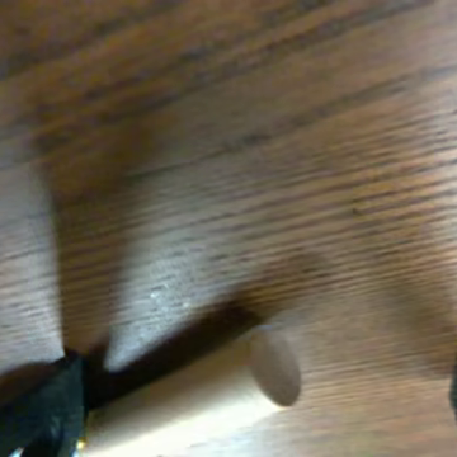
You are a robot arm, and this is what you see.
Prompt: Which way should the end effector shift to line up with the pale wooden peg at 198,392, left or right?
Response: left

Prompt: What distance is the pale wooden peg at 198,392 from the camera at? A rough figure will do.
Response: 8 centimetres

